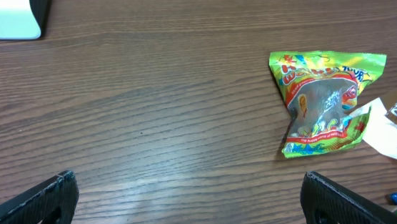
side shift to align with the snack bag at (326,103) (inches; positive means right): 6.2
the snack bag at (326,103) forward offset from the gripper tips along the approach axis (inches): 6.6
